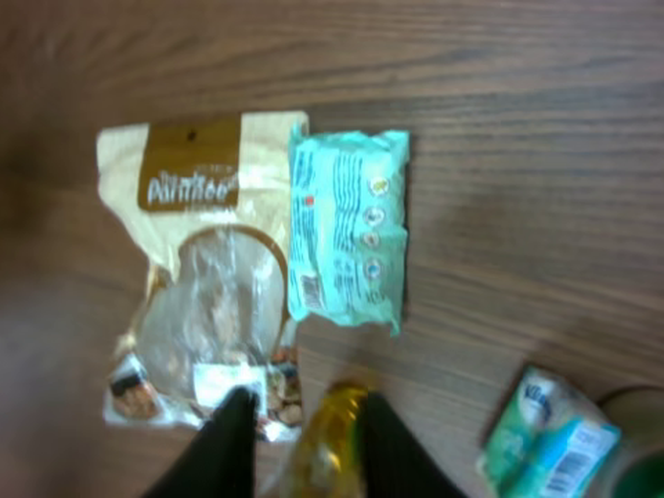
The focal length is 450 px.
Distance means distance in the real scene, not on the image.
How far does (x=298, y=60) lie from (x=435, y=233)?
139mm

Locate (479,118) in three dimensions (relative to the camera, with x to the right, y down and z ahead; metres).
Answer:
(0.083, -0.074, 0.256)

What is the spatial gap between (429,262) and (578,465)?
0.421 ft

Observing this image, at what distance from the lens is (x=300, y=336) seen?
314 mm

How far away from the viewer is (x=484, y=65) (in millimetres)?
250

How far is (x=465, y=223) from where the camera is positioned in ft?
0.88

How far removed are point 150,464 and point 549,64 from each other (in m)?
0.42

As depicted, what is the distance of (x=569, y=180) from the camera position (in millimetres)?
246

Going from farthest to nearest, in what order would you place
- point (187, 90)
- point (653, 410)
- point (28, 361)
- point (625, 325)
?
point (28, 361) → point (187, 90) → point (625, 325) → point (653, 410)

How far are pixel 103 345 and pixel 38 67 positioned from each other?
234 mm

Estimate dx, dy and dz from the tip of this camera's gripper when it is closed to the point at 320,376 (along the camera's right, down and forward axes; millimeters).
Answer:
(-6, 55, 219)

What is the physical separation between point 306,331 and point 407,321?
71 mm

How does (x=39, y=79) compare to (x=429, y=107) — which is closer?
(x=429, y=107)

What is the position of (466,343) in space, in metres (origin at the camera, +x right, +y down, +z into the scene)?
(0.083, 0.058, 0.278)

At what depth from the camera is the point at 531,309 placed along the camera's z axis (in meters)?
0.26

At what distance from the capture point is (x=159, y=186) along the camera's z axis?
0.940 ft

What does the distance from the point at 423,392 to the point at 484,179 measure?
0.14 m

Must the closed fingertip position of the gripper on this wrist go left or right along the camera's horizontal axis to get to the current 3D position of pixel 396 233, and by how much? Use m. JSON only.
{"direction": "right", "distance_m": 0.040}

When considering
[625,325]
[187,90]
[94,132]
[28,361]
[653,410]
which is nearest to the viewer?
[653,410]

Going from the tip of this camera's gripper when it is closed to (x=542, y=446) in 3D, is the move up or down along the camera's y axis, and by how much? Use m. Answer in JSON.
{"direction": "down", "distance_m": 0.065}

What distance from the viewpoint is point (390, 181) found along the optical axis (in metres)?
0.24

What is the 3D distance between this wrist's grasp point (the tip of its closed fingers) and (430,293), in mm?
196

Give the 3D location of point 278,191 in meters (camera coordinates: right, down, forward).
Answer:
(-0.034, -0.037, 0.287)

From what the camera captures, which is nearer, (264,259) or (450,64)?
(450,64)

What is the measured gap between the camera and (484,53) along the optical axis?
24.9 centimetres

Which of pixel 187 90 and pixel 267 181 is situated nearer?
pixel 267 181

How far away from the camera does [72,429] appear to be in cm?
40.7
